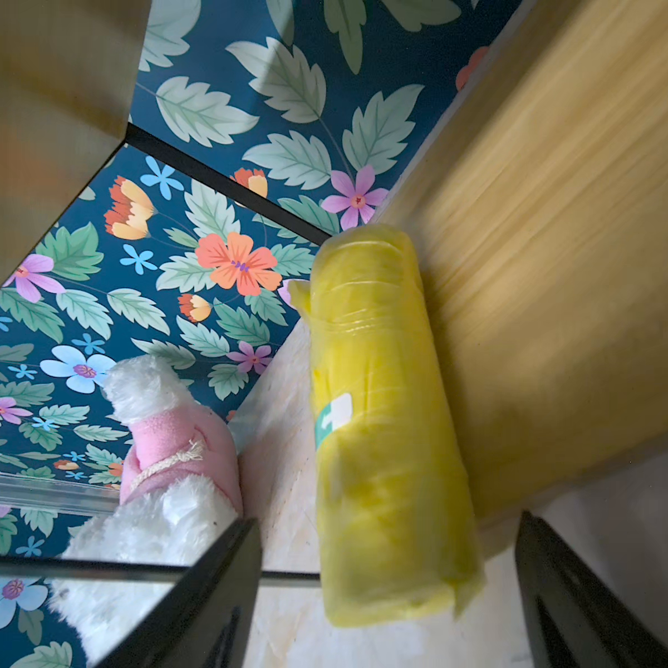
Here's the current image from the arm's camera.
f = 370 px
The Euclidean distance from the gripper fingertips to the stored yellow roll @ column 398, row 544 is 1.2 centimeters.
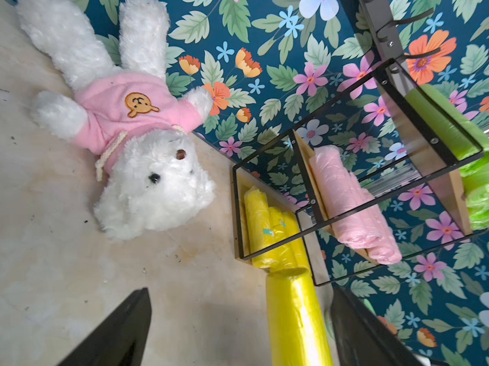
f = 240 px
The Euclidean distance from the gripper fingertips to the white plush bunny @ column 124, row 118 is 26.0 centimeters.
